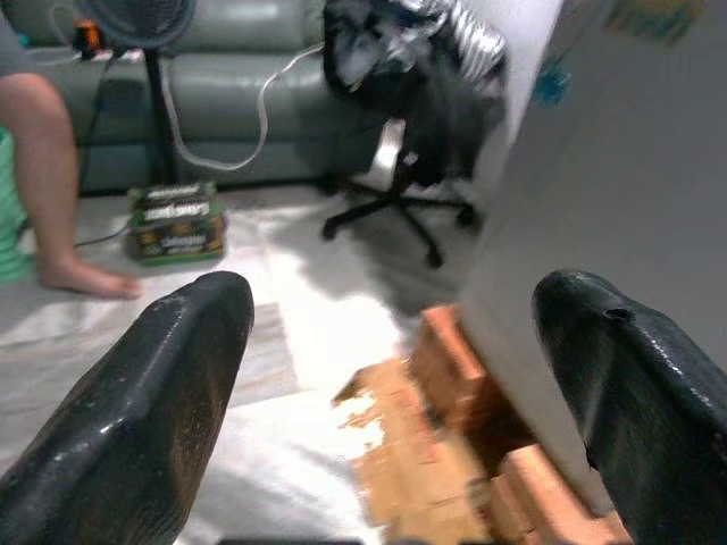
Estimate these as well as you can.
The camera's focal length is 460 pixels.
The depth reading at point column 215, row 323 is 0.078m.
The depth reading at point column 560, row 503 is 0.670m.
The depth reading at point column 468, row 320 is 0.894m.
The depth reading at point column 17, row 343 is 0.989m.
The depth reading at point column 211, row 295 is 0.081m.
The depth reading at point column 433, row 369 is 0.960m.
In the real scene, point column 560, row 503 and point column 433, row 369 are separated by 0.351m, point to point.
